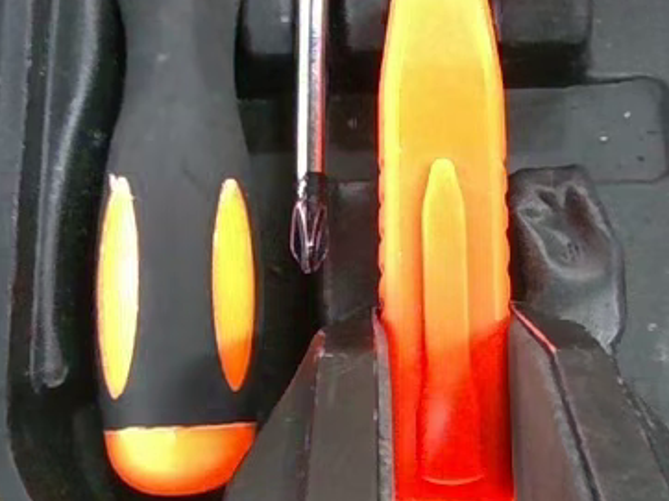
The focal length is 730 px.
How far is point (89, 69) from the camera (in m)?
0.11
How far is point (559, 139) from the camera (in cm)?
12.6
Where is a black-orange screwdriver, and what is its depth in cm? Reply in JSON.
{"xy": [176, 272], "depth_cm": 10.4}
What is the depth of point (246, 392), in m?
0.11
